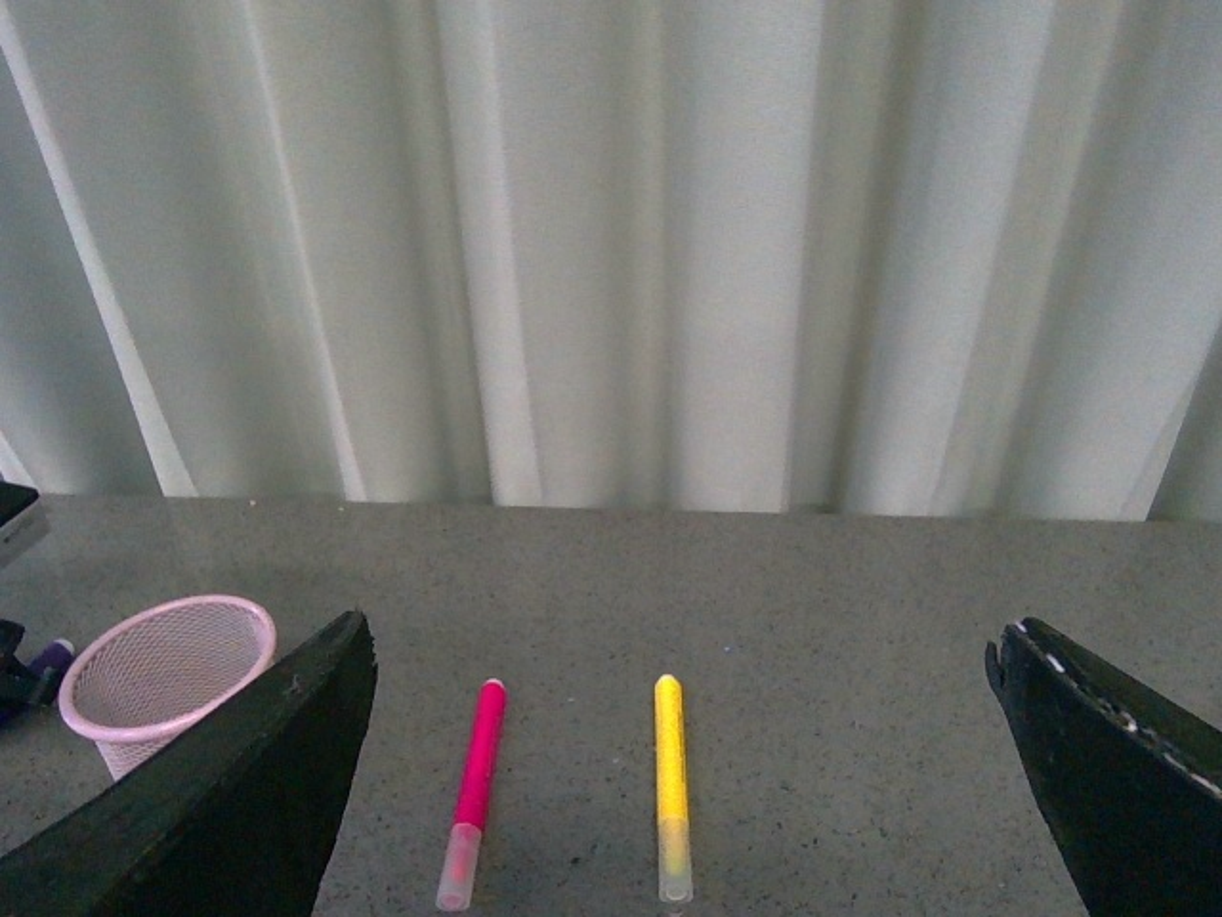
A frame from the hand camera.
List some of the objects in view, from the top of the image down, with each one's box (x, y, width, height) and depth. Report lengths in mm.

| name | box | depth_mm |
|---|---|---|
| pink mesh basket | [59, 596, 216, 183] | 382 |
| yellow marker | [655, 674, 38, 230] | 376 |
| pink marker | [435, 678, 73, 233] | 383 |

